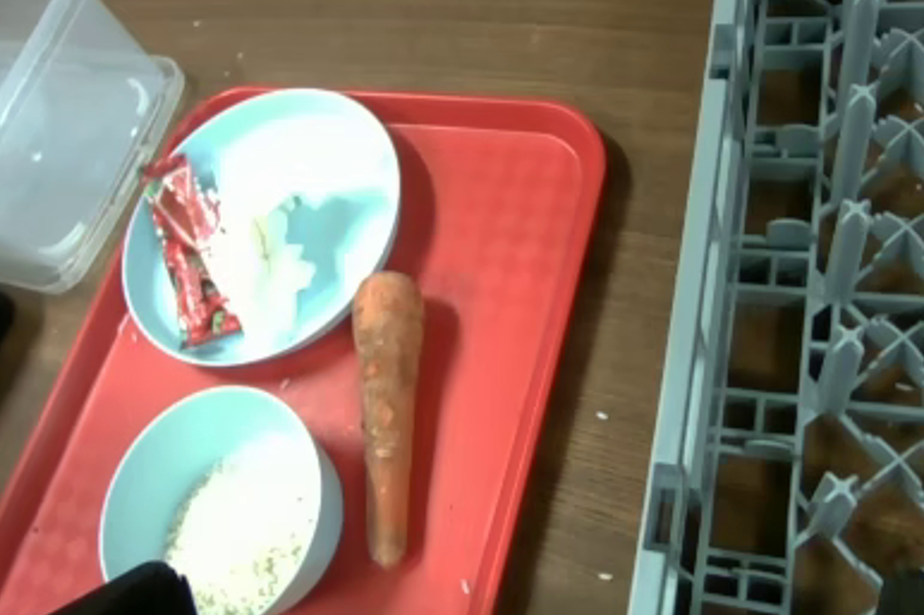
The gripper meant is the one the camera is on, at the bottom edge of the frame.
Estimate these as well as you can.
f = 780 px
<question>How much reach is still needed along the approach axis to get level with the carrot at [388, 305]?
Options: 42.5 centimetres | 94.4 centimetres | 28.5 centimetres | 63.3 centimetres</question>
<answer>28.5 centimetres</answer>
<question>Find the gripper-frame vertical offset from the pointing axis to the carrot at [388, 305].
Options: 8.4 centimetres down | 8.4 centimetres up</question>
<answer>8.4 centimetres down</answer>
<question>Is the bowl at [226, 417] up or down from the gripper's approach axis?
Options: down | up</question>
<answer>down</answer>
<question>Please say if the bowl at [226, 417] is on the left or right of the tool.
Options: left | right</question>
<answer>left</answer>
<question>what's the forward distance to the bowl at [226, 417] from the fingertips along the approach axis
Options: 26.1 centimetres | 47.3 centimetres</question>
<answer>26.1 centimetres</answer>
